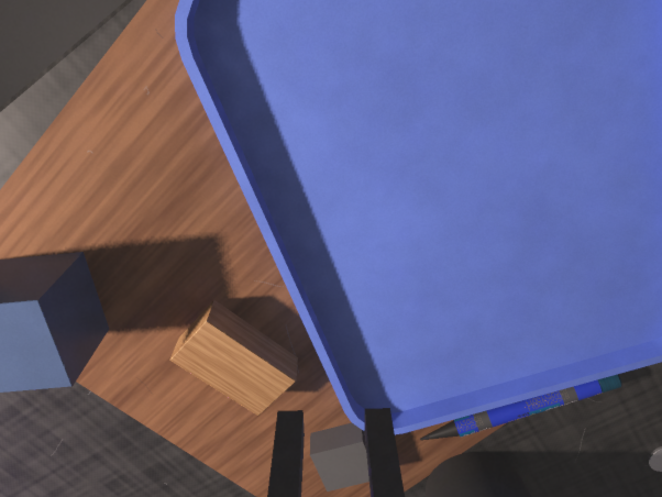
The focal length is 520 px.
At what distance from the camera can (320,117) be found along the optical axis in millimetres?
249

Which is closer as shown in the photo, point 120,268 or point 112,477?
point 120,268

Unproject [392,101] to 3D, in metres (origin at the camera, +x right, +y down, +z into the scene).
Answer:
(0.029, -0.069, 0.246)

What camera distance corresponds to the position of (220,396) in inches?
12.84

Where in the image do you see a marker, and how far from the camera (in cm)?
[523, 408], 32.0 cm

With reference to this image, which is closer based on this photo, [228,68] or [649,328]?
[228,68]

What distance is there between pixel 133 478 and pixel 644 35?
393 mm

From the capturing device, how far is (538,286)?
291 mm

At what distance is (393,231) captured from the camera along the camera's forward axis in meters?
0.28

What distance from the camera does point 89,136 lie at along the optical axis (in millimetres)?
255

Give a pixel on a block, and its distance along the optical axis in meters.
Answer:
(235, 359), 0.287 meters

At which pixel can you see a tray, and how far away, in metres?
(459, 179), 0.264 metres

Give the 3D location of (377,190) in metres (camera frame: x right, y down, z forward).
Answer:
(0.024, -0.029, 0.266)

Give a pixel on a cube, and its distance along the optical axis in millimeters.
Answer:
[39, 322], 242 millimeters

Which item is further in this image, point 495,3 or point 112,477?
point 112,477

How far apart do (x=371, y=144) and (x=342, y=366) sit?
13.5 cm

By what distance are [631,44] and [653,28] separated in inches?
0.42

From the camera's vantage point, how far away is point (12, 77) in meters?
0.92

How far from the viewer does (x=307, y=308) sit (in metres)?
0.28

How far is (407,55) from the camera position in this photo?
23.8cm

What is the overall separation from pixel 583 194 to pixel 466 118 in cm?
7.5
